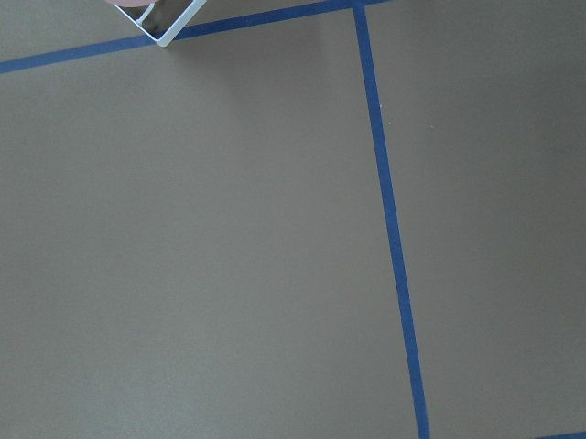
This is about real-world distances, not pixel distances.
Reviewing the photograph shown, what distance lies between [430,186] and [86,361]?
344mm

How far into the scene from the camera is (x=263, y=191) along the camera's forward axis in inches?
14.65

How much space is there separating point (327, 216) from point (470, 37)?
193mm

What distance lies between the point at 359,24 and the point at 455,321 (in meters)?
0.269

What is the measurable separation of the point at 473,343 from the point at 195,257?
0.255 meters

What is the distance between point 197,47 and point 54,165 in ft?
0.541

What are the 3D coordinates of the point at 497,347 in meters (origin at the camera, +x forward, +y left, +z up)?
(0.370, -0.177, -0.110)

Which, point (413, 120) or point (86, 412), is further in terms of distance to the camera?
point (86, 412)

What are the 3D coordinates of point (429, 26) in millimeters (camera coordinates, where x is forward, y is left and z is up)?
(359, -115, 165)

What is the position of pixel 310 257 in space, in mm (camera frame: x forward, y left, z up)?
(373, -15, -31)

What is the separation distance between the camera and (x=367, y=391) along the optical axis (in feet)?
1.235

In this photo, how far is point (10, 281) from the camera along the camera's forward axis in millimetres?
385

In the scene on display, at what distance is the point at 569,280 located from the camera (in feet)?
1.195

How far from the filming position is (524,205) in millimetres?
363

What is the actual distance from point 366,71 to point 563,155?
0.181 m

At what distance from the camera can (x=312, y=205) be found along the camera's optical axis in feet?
1.217

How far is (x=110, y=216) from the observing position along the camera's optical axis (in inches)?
14.91

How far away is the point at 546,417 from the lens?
37.0cm

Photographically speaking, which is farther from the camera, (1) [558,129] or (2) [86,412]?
(2) [86,412]

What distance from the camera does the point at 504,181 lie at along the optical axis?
36.3 cm
